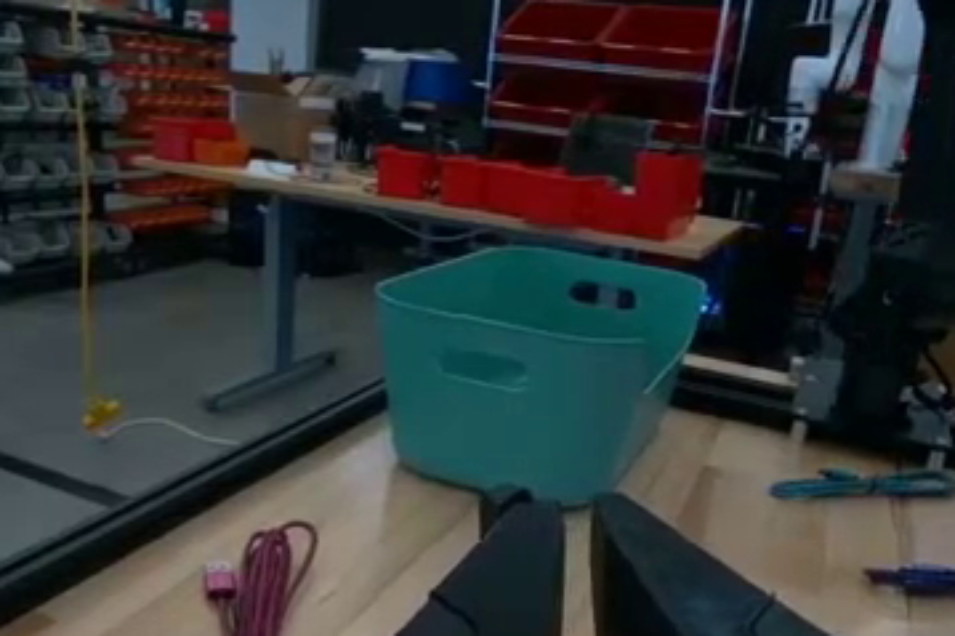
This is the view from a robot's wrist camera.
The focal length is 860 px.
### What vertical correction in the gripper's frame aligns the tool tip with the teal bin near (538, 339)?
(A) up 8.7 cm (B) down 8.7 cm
B

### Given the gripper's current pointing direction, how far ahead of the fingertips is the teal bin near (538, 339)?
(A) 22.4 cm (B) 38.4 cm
B

